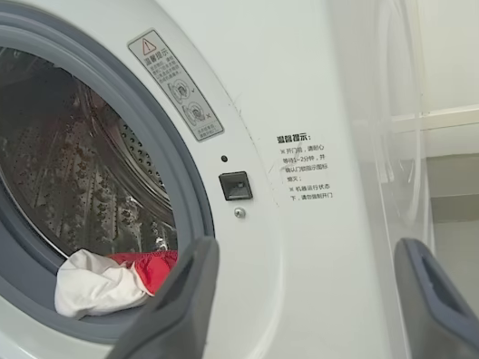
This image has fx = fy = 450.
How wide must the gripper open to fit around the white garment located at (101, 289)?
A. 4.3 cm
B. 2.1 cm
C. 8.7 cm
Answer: C.
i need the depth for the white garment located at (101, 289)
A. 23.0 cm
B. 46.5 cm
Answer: B.
